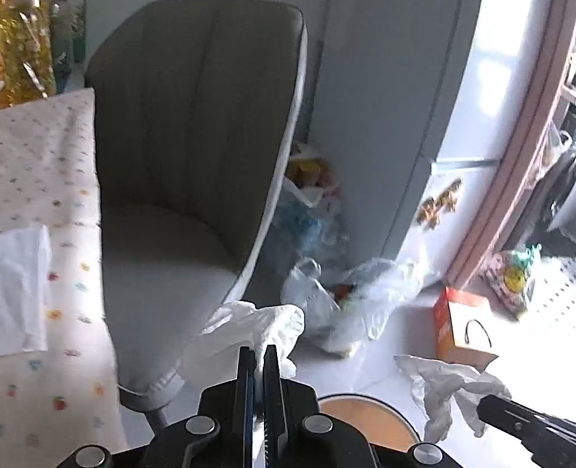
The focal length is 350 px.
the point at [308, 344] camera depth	41in.
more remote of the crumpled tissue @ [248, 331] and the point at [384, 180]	The point at [384, 180].
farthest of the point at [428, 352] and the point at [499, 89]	The point at [428, 352].
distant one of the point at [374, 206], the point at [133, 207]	The point at [374, 206].
